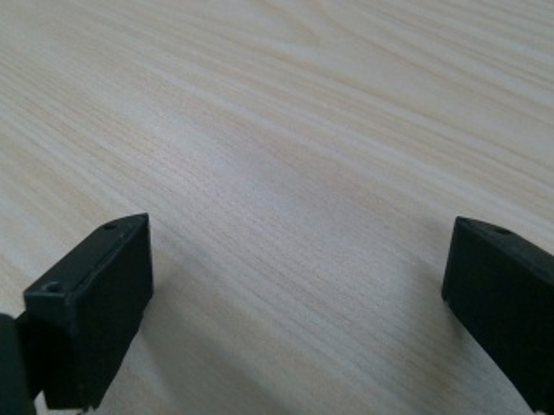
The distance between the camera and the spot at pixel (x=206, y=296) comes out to 10.5 cm.
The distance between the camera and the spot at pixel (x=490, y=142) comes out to 13.5 cm.
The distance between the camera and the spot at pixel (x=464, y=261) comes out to 8.5 cm.
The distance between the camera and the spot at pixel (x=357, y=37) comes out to 15.8 cm.
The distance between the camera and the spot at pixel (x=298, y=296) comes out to 10.6 cm.
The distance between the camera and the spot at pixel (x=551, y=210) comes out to 12.3 cm.
